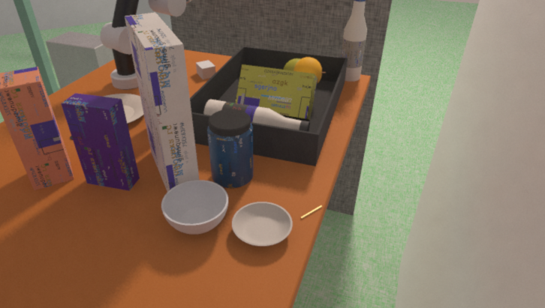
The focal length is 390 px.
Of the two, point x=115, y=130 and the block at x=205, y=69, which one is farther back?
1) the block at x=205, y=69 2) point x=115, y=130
1) the block at x=205, y=69
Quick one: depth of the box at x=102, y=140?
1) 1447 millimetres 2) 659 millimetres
2) 659 millimetres
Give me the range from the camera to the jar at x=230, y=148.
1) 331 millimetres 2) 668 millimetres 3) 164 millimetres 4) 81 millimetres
2) 668 millimetres
